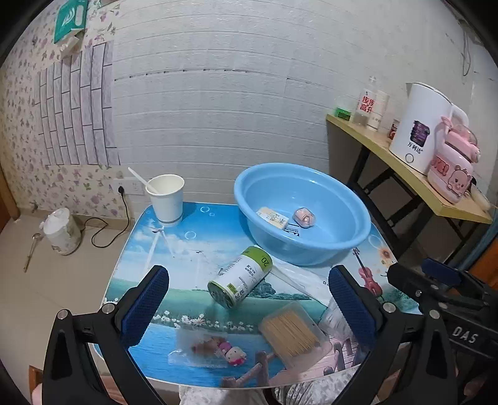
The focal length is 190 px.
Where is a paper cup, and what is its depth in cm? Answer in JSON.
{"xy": [164, 199], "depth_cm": 30.4}
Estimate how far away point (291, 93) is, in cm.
59.9
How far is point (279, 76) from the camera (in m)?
0.557
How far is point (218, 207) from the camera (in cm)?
41.8
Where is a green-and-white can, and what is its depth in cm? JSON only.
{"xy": [241, 280], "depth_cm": 23.4}
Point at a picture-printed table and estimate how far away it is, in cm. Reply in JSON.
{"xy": [174, 245], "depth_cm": 31.8}
